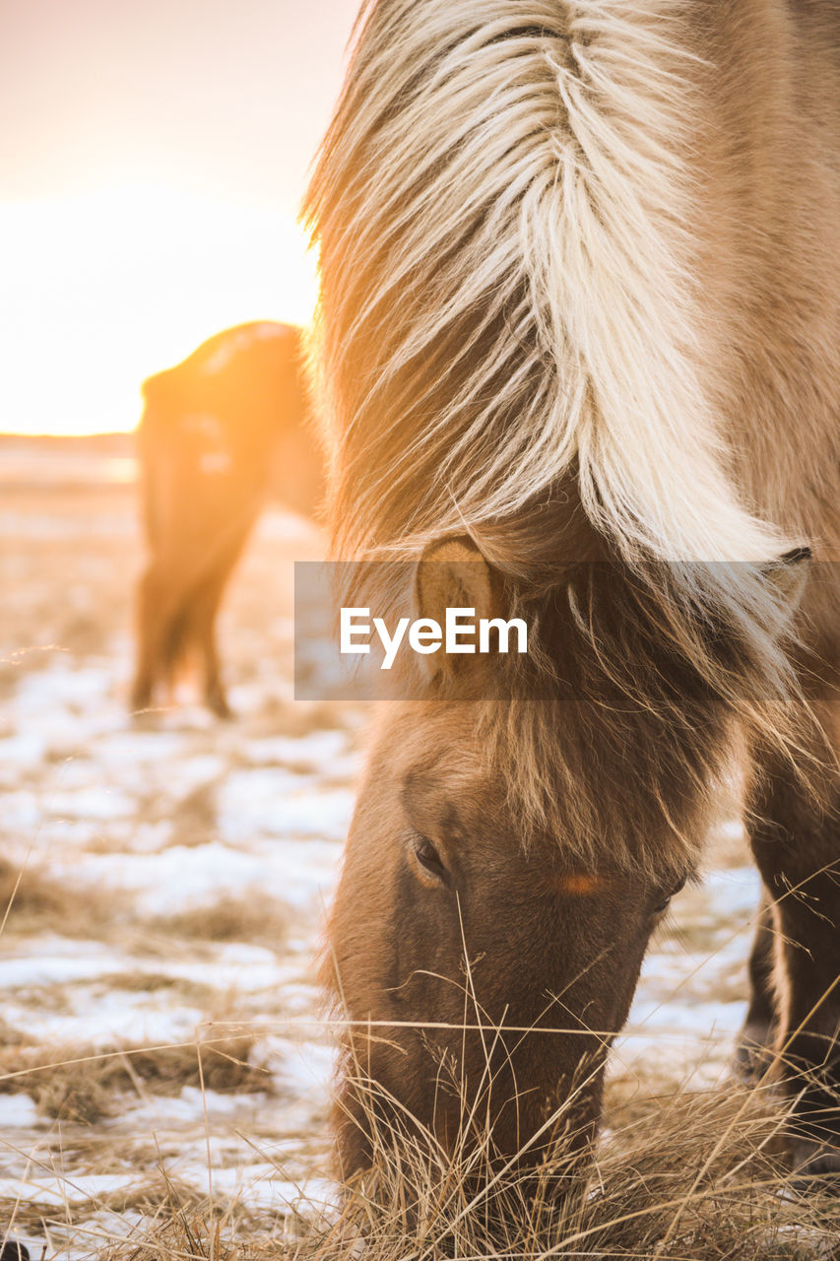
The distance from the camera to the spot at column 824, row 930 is 2.00m.
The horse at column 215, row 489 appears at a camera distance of 4.82m.
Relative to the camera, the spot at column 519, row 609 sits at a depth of 1.60m.
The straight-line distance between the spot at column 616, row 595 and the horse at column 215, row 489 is 3.38m.
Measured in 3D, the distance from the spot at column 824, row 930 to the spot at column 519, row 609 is 0.75m.
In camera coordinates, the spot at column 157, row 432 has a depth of 4.94m.
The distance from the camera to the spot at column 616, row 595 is 1.60m.
